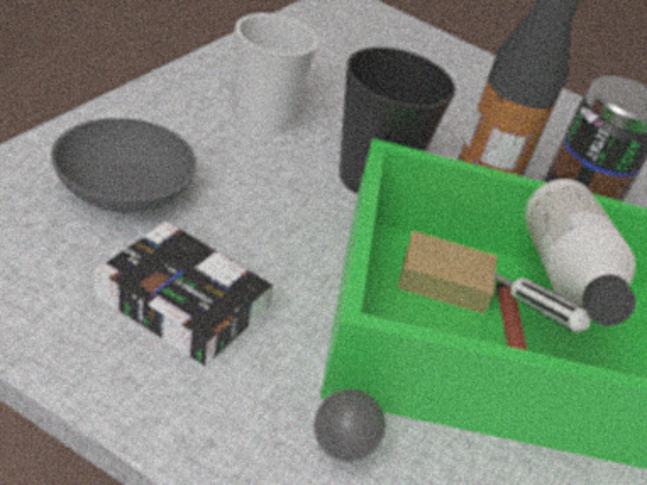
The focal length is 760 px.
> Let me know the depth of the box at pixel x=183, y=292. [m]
0.504 m
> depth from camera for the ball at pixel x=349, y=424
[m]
0.431 m
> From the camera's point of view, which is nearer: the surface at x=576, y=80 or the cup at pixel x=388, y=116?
the cup at pixel x=388, y=116
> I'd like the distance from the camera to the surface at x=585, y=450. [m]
0.488 m
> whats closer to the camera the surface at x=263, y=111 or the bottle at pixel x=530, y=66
the bottle at pixel x=530, y=66
